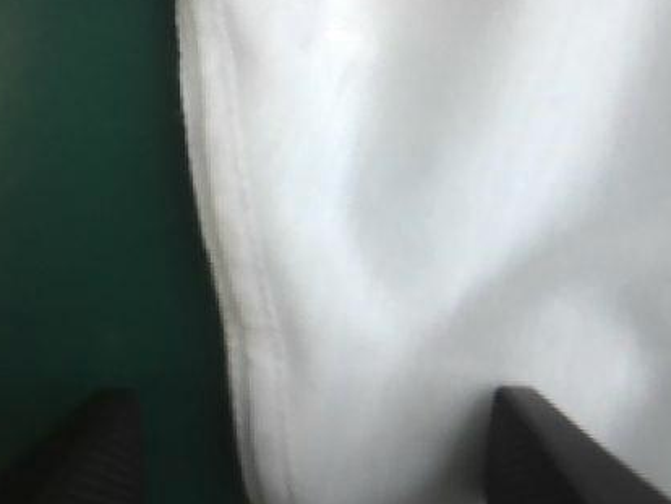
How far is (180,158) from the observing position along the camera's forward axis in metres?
0.12

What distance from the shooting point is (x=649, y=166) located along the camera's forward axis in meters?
0.13

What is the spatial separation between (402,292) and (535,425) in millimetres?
29

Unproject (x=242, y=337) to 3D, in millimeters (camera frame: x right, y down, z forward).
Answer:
(-13, 12, 116)

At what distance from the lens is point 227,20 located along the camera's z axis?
0.11 metres

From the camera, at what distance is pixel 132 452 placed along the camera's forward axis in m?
0.11

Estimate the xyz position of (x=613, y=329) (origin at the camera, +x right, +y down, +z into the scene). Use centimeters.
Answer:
(4.4, 1.2, 13.1)

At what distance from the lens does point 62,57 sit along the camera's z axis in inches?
4.69

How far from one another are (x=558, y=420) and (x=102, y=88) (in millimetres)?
81

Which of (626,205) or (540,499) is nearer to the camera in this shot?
(540,499)

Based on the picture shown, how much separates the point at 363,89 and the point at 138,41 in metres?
0.04

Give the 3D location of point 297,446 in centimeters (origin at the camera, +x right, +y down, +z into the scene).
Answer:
(-0.6, 2.9, 11.9)

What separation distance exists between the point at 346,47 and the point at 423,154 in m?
0.02

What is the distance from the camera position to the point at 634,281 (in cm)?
13.1

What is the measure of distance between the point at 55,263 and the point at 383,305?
0.05 metres

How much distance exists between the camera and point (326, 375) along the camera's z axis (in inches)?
4.65

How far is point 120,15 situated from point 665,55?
0.09 m

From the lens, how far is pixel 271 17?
114 mm

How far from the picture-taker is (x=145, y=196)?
0.13 m
